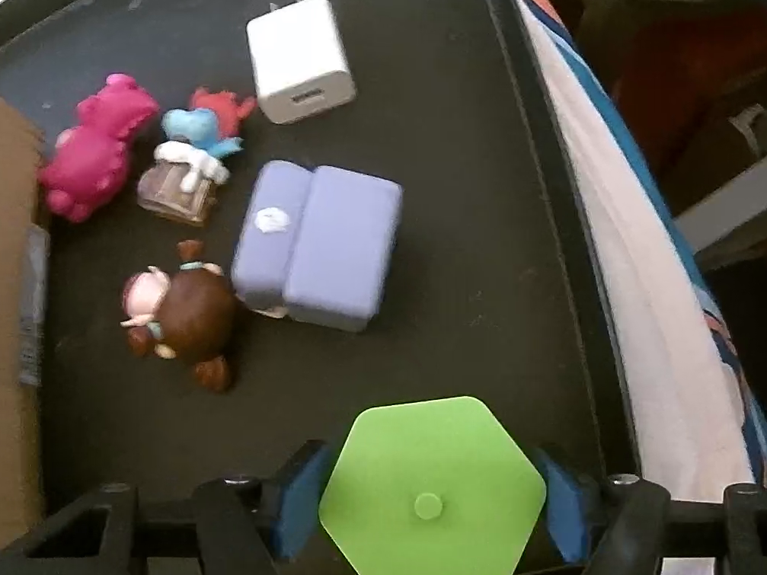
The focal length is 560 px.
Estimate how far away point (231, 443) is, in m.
0.191
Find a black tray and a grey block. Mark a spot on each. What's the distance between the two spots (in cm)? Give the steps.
Black tray: at (493, 307), depth ~ 19.3 cm
Grey block: at (346, 234), depth ~ 16.4 cm
Difference across the image ~ 5.1 cm
Depth difference = 19.3 - 16.4 = 2.9 cm
Total distance = sqrt(difference across the image**2 + depth difference**2) = sqrt(5.1**2 + 2.9**2) = 5.9 cm
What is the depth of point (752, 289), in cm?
43.3
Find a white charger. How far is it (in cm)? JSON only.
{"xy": [299, 63], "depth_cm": 20.3}
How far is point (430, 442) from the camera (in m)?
0.122
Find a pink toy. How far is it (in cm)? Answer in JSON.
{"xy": [87, 170], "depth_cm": 20.0}
